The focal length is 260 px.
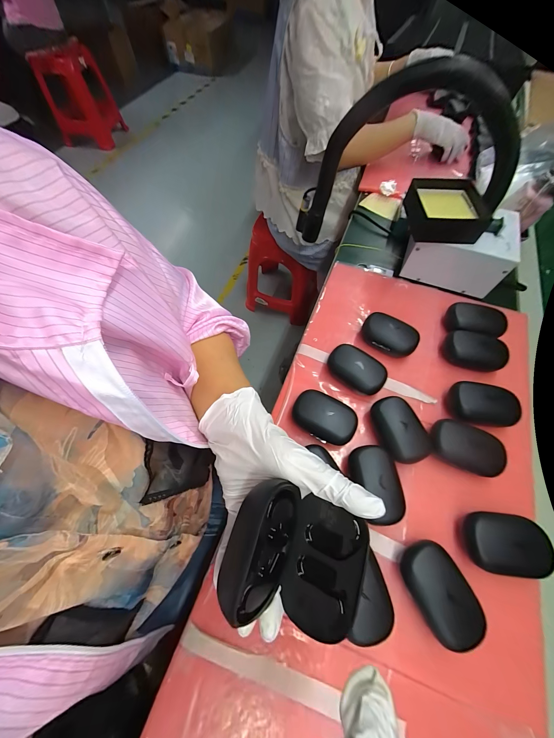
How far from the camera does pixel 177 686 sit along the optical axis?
248mm

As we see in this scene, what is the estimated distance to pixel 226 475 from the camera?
208mm

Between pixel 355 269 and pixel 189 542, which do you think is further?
pixel 355 269

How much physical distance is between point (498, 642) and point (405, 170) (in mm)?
956

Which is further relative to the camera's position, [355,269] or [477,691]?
[355,269]

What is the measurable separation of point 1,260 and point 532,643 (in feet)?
1.714

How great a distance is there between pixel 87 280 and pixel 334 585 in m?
0.257

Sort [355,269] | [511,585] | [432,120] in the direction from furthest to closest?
[432,120] → [355,269] → [511,585]

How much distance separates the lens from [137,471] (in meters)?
0.179

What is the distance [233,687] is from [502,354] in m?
0.520

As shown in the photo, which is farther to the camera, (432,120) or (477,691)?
(432,120)

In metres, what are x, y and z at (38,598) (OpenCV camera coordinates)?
(-0.132, 0.127, 0.142)

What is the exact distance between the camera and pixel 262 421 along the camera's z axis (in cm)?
21.3

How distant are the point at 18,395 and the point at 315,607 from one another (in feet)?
0.741

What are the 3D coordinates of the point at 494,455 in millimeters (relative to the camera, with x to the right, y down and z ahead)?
(264, 105, 310)

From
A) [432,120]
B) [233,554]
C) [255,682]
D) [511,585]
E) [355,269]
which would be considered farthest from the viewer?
[432,120]

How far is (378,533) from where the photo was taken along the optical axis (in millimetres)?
303

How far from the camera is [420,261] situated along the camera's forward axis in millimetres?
457

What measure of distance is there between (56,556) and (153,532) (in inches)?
2.32

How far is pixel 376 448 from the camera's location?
12.47 inches

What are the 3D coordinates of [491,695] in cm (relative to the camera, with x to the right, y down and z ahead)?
(20.6, 31.3, 24.6)

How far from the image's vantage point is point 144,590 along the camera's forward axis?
20.3 centimetres

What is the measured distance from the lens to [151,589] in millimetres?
234
